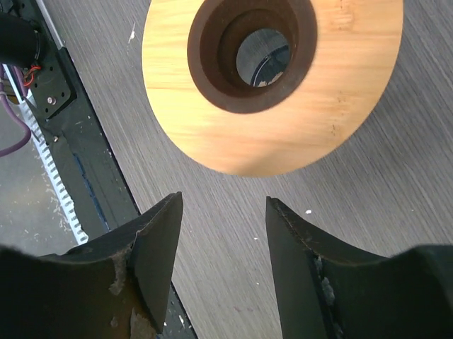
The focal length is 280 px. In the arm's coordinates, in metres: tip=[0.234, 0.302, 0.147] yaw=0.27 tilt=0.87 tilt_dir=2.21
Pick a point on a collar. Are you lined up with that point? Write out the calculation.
Collar: at (212, 128)
Going straight down, the gripper lands at: (278, 178)
Gap right in the image: about 0.001 m
Gap up in the image: about 0.039 m
Image right, in the arm's axes = (cos(yaw), sin(yaw)) = (cos(0.27), sin(0.27)) = (0.964, 0.267)
Image up, in the arm's axes = (-sin(yaw), cos(yaw)) = (-0.267, 0.964)
Move = gap right * image right + gap up * image up = 0.001 * (0.964, 0.267) + 0.039 * (-0.267, 0.964) = (-0.009, 0.038) m
Goal = tip + move = (0.234, 0.302) + (-0.009, 0.038) = (0.225, 0.340) m
Length of the move = sqrt((-0.009)^2 + 0.038^2) = 0.039 m
Lined up (within 0.02 m)? 0.039 >= 0.02, so no
